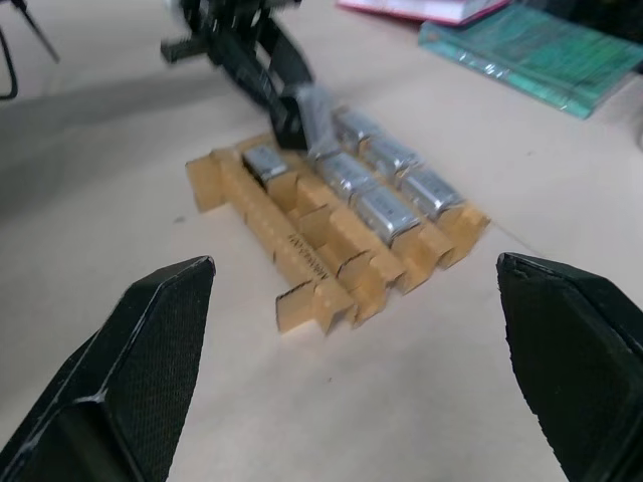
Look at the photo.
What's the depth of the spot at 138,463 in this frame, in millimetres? 62 mm.
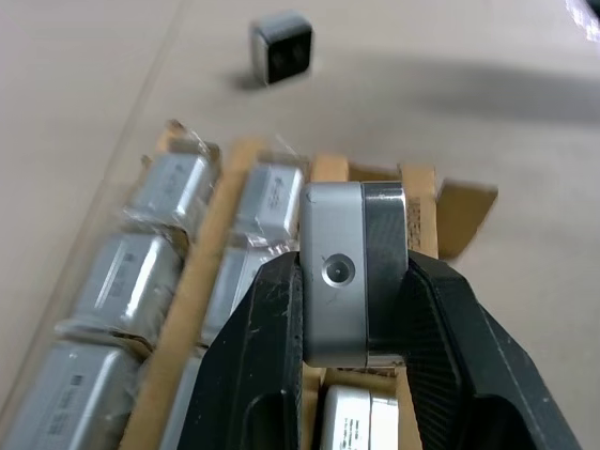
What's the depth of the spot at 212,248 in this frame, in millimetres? 177 mm.
